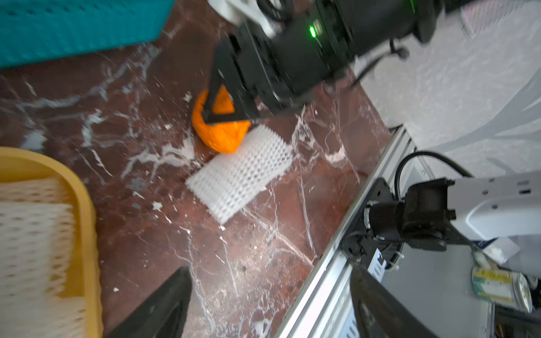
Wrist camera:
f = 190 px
Operator: Depth of point (474,279) from the viewer? Answer in cm. Return JSON.
Robot: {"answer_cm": 54.6}
Operator: Please determine whether point (249,236) is closer to the camera than point (312,78). Return JSON.
Robot: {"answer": false}
Operator: Can you tell me whether point (48,313) or point (227,174) is closer to the camera? Return JSON.
Robot: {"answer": "point (48,313)"}
Operator: Tell me how far into the scene point (154,72) sits, measured from the camera. Answer in cm. Return JSON.
Robot: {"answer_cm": 25.2}
